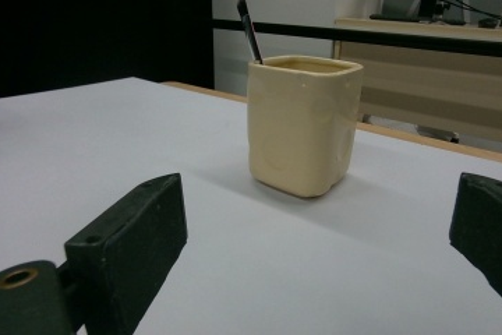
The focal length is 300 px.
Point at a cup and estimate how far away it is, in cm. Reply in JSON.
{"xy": [304, 124], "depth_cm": 23.0}
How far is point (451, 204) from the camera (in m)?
0.273
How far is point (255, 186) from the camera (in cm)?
28.4
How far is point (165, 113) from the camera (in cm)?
45.9
